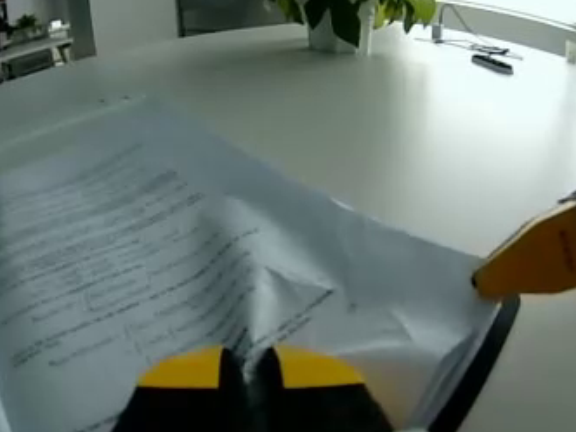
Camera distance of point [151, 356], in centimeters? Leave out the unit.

11.8

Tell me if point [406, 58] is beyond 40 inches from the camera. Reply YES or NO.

NO.

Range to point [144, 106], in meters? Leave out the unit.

0.397

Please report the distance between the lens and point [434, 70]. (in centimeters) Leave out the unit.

58.2

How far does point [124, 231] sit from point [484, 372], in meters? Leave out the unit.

0.184

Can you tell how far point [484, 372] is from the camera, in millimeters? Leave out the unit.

121

